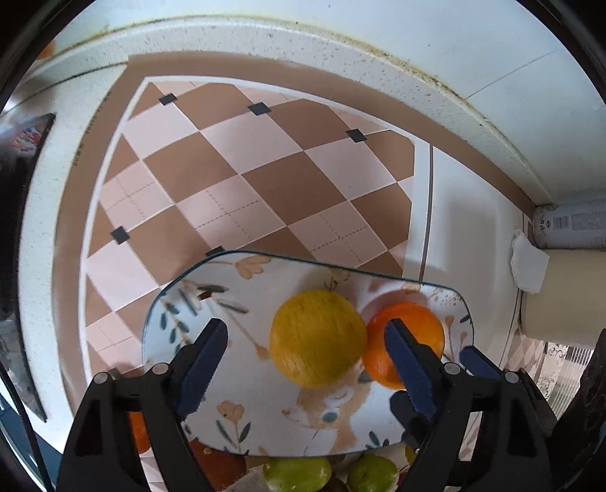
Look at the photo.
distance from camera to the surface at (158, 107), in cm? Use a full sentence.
The image puts the surface at (158, 107) at a depth of 13.6 centimetres.
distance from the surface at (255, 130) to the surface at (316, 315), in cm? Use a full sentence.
The 3D distance between the surface at (255, 130) and the surface at (316, 315) comes to 14.0 centimetres.
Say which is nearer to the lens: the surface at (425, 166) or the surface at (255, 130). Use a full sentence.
In this photo, of the surface at (425, 166) and the surface at (255, 130), the one closer to the camera is the surface at (255, 130).
